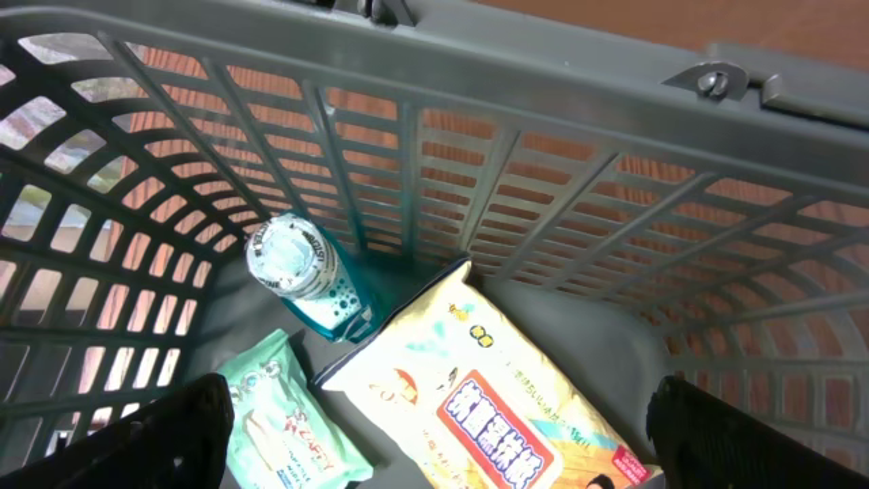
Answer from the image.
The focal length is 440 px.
1. Does the TCP fall short of the green packet @ <291, 453> after 2.6 inches along its heading? (yes/no)
Yes.
2. Left of the end effector or right of it, where's the green packet @ <291, 453>?
To grasp the green packet @ <291, 453>, the jaws have to slide left.
